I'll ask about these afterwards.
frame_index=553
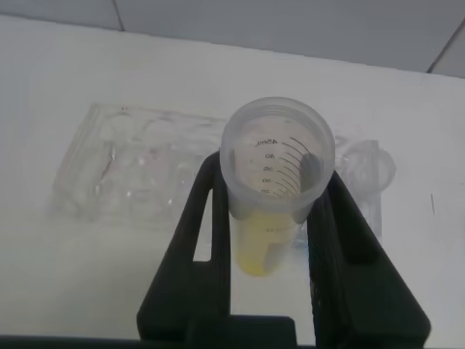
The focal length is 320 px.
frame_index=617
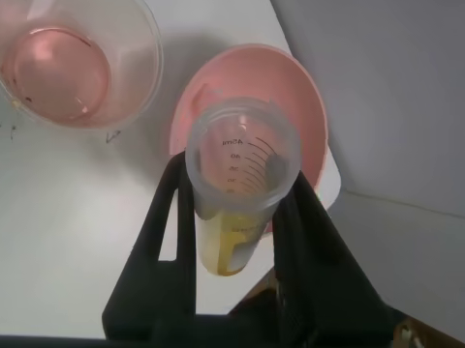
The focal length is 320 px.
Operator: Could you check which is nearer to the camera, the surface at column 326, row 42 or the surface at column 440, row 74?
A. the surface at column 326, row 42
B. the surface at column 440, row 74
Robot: B
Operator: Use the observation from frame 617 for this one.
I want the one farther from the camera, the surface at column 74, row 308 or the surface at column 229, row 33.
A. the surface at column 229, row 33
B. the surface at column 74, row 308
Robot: A
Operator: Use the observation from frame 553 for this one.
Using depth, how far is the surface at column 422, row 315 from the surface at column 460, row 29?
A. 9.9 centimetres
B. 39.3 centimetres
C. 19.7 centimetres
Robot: B
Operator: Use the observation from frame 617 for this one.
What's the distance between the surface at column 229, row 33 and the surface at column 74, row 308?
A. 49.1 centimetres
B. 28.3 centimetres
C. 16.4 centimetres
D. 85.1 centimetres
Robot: B
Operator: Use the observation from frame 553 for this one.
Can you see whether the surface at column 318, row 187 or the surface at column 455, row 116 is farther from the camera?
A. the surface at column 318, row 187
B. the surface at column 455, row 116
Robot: B
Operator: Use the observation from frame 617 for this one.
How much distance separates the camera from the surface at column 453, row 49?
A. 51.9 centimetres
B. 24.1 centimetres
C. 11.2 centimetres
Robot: B
